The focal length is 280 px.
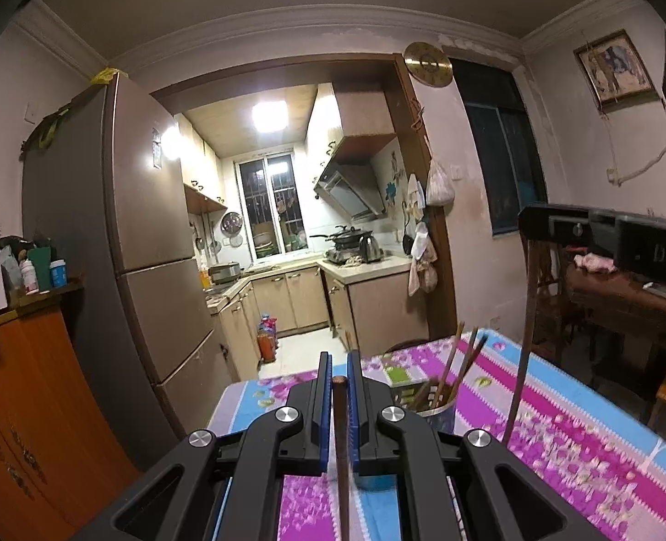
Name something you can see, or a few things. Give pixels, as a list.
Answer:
- dark chopstick (342,477)

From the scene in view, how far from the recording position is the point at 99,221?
2.054ft

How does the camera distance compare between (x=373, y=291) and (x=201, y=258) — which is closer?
(x=373, y=291)

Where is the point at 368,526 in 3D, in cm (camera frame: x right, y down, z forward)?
(4.4, 32.3, 24.5)

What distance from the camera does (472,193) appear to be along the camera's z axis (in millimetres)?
1518

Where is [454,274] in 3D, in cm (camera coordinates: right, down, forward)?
(70.4, 1.8, 153.1)

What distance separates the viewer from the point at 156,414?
0.702 meters

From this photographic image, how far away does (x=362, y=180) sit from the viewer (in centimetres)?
232.9

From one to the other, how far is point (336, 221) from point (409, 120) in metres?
2.119

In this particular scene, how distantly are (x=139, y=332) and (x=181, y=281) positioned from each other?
36.2 cm

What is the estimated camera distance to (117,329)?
2.179 feet

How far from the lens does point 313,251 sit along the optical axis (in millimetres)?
3633

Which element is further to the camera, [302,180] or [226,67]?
[302,180]

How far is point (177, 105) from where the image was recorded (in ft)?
4.401

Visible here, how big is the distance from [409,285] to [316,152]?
170.6 centimetres

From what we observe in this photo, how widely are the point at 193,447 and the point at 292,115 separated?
2.990 meters

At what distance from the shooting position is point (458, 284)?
1542mm

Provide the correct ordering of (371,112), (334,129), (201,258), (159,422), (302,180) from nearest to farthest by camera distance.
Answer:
(159,422) → (371,112) → (334,129) → (201,258) → (302,180)
